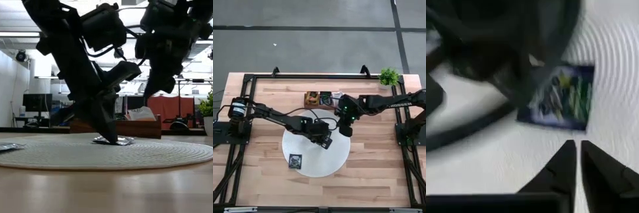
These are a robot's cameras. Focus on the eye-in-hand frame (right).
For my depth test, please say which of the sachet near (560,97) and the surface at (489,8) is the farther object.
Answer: the sachet near (560,97)
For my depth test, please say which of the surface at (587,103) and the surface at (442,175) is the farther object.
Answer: the surface at (442,175)
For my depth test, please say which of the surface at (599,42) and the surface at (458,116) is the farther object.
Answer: the surface at (458,116)
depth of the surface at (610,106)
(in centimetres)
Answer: 18.9 centimetres
